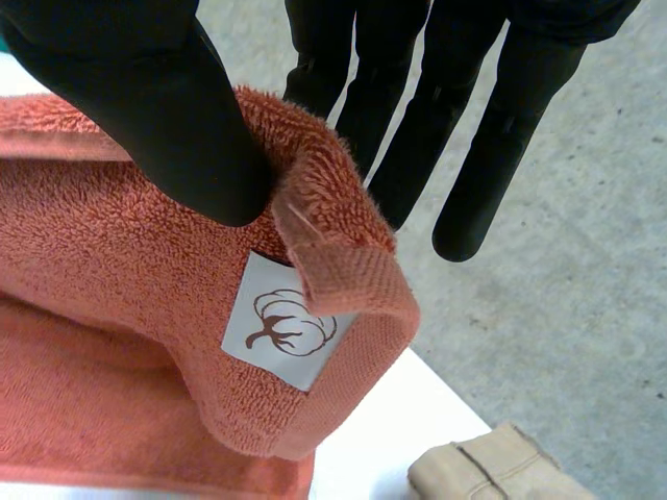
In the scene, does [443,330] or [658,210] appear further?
[443,330]

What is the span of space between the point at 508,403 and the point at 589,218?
0.299 m

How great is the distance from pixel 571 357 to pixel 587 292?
9.8 centimetres

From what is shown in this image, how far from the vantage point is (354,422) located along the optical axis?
1.428 ft

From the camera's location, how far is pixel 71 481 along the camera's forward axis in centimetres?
24.4

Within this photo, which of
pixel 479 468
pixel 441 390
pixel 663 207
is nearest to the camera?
pixel 479 468

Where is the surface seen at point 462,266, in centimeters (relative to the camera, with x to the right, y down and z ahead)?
(20.2, 3.0, 62.7)

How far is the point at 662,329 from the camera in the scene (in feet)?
1.731

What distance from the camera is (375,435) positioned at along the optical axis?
0.441 m

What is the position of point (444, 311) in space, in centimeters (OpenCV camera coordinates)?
(18.1, 10.3, 64.8)

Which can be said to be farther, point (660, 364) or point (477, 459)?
point (660, 364)

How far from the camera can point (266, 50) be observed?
718 mm

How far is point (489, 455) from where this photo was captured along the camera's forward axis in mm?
308

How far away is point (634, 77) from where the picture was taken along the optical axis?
50.8 cm

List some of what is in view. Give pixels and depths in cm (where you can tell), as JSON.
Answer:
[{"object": "sewn label", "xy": [282, 324]}, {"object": "beige folded cloth", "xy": [490, 474], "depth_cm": 28.4}]

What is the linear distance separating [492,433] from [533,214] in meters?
0.340

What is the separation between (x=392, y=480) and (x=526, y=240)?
37.3 cm

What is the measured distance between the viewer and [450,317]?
0.645 m
